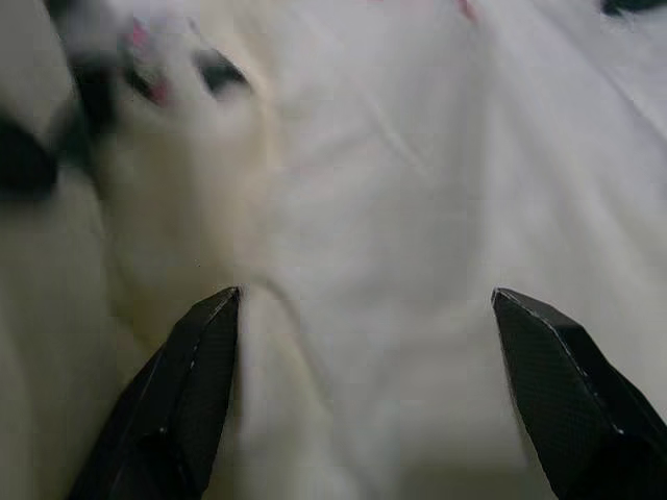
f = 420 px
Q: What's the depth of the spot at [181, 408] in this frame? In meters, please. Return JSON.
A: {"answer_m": 0.070}
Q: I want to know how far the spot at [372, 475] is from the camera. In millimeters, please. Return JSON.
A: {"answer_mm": 91}
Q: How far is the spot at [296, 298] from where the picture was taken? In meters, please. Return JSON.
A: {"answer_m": 0.107}
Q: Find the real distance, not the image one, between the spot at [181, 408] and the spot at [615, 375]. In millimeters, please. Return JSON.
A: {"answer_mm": 75}
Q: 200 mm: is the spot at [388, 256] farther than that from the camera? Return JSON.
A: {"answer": false}
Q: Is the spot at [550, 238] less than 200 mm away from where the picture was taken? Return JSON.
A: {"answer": true}
